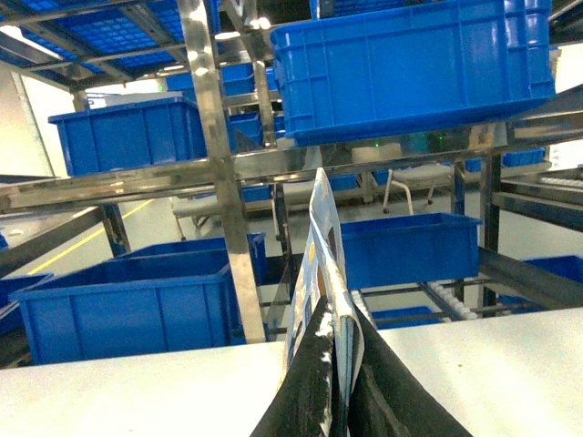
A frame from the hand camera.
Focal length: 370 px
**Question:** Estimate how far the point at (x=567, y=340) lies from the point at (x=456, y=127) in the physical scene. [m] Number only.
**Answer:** 0.383

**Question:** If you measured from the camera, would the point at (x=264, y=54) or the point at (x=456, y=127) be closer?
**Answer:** point at (x=456, y=127)

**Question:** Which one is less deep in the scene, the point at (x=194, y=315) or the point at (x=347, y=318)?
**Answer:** point at (x=347, y=318)

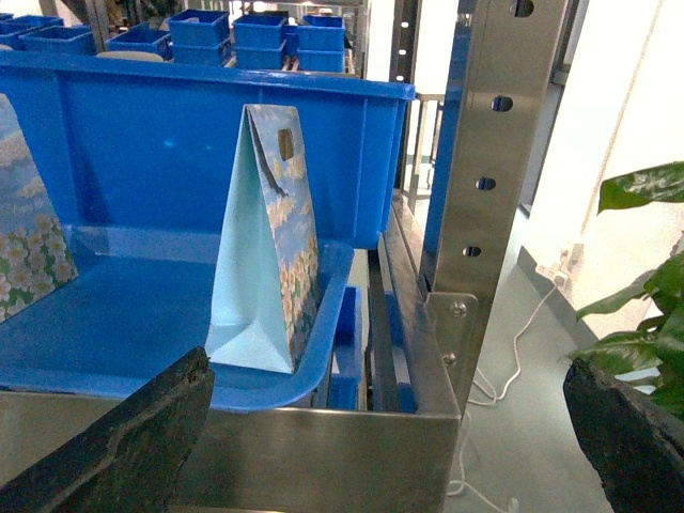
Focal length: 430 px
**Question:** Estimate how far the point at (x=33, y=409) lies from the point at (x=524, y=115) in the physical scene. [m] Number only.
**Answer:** 0.307

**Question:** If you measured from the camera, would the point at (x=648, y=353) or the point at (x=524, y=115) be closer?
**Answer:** point at (x=524, y=115)

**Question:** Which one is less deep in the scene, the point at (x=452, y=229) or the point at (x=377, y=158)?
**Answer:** point at (x=452, y=229)

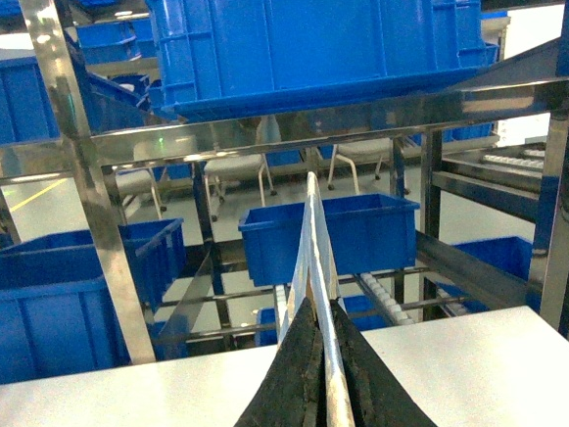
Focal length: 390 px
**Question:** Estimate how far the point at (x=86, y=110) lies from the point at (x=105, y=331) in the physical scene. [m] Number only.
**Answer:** 0.378

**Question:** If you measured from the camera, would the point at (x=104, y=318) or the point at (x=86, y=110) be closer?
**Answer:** point at (x=86, y=110)

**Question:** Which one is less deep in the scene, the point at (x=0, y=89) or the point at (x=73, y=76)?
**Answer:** point at (x=73, y=76)

